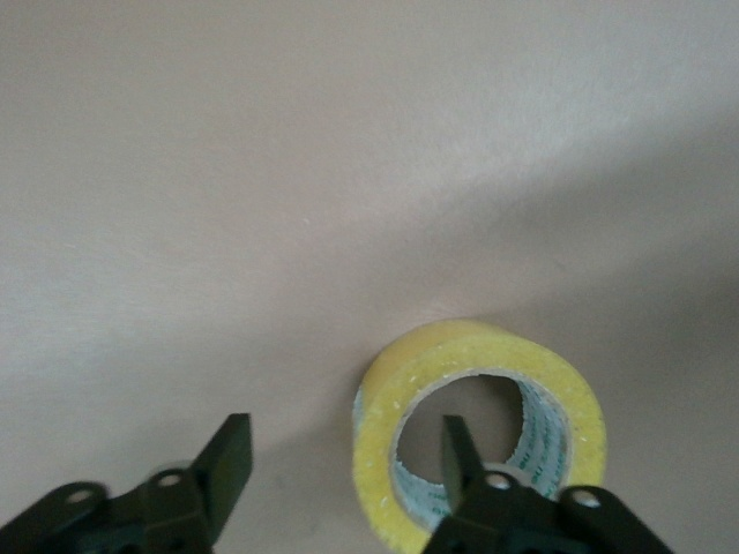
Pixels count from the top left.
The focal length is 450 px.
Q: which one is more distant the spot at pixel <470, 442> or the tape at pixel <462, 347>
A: The tape at pixel <462, 347>.
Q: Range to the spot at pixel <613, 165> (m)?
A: 0.233 meters.
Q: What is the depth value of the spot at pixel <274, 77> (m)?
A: 0.221 meters.
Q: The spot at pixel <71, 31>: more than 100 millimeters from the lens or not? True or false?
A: True.
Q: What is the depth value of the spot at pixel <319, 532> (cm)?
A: 23.5 centimeters.
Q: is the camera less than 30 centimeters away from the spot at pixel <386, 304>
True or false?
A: True.
